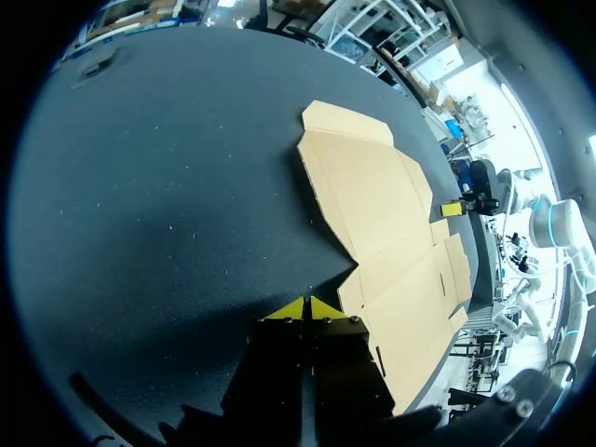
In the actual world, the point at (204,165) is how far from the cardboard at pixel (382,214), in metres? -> roughly 0.182 metres
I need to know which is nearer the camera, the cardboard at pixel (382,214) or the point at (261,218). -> the point at (261,218)
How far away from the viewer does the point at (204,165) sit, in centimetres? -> roughly 12.1 centimetres
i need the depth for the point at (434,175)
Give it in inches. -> roughly 15.0 inches
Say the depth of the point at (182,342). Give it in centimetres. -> roughly 8.4 centimetres
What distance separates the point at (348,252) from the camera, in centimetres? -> roughly 16.0 centimetres
